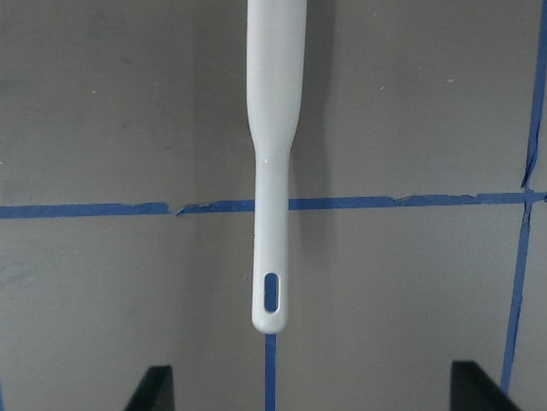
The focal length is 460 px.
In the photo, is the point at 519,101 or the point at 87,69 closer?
the point at 87,69

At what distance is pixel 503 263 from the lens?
1.394 feet

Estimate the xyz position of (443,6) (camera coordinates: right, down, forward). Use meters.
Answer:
(0.136, -0.160, 0.366)

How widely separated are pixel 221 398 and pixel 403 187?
0.828 feet

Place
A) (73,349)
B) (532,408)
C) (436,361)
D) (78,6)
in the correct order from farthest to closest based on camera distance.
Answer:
(532,408), (436,361), (73,349), (78,6)

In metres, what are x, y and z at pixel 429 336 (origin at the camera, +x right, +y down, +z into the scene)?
(0.149, 0.125, 0.432)

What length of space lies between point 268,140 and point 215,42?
0.094 meters

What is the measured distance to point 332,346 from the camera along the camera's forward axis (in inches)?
16.57

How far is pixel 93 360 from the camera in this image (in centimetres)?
39.4

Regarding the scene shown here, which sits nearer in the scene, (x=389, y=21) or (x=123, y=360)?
(x=389, y=21)

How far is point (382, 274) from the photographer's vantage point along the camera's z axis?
411 mm

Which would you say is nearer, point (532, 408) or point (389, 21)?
point (389, 21)

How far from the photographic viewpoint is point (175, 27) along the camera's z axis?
34.4cm

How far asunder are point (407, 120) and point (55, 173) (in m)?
0.287

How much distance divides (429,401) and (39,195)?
40.4cm

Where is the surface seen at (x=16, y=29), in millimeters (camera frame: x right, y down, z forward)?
(-186, -127, 330)

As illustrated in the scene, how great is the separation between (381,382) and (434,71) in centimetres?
28.9

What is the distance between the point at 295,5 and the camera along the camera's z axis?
11.90 inches

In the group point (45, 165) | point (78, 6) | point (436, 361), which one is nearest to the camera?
point (78, 6)

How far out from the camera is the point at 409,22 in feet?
1.197

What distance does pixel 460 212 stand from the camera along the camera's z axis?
40.8 centimetres

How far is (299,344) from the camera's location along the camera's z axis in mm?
416

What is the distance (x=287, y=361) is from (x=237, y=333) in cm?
5.5
